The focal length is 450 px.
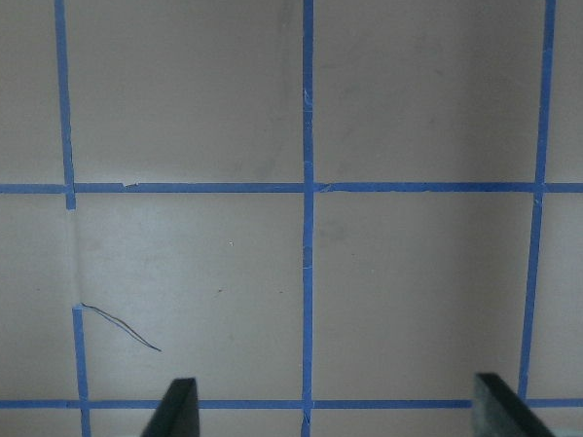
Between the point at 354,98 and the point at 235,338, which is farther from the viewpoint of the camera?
the point at 235,338

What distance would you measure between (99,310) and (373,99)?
1.191 feet

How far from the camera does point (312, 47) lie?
0.448 metres

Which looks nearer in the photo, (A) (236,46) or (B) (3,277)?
(A) (236,46)

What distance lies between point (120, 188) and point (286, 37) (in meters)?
0.227

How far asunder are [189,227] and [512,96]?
35.5 centimetres

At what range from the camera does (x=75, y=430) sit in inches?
19.96

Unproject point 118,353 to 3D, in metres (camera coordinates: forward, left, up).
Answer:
(0.494, 0.188, -0.147)

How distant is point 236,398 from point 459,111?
387 mm

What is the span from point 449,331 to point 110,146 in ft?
1.331

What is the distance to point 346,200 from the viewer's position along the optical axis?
46.9cm

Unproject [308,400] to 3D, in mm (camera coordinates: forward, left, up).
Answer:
(499, -18, -202)

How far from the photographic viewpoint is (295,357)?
493 mm

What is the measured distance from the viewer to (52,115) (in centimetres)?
46.0

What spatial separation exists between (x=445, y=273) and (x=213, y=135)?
28.1cm

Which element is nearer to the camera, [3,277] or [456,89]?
[456,89]

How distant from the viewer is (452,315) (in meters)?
0.484

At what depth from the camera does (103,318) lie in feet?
1.603

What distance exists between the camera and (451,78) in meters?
0.451

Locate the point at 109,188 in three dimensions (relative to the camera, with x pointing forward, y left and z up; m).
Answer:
(0.469, 0.187, 0.031)

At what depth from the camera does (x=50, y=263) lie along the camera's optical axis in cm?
48.1
